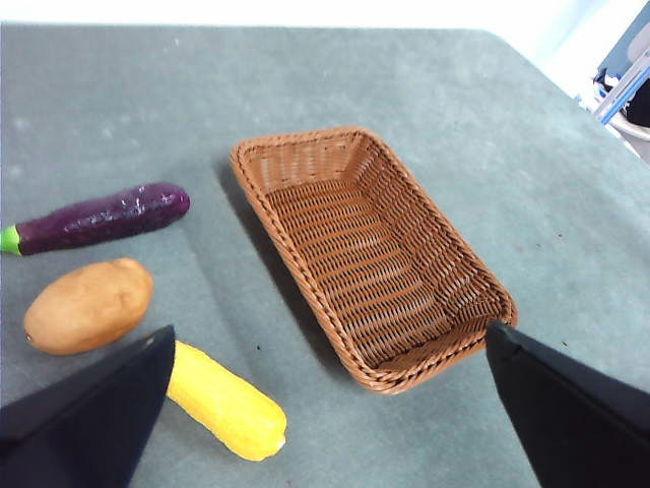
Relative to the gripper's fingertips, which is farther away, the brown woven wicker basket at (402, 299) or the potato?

The brown woven wicker basket.

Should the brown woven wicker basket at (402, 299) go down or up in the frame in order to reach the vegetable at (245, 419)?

Down.

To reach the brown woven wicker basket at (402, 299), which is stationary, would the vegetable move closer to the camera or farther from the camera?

Farther.

